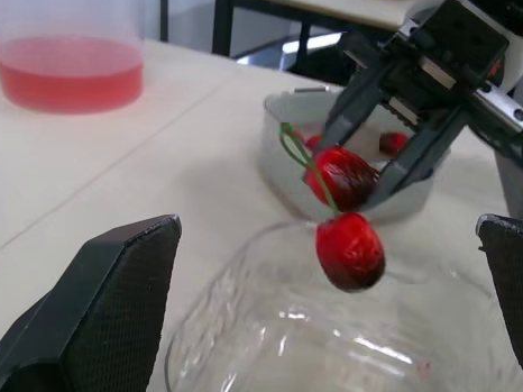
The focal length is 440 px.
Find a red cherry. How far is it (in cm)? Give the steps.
Location: (350, 251)
Edge pixels: (334, 219), (367, 288)
Apparent size = √((367 - 334)² + (288 - 219)²) = 76 px
True size ≈ 2.7 cm
Distance = focal length × true size / apparent size = 440 × 2.7 / 76 = 15.6 cm
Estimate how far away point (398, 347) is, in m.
0.298
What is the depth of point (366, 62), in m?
0.196
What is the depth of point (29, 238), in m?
0.329
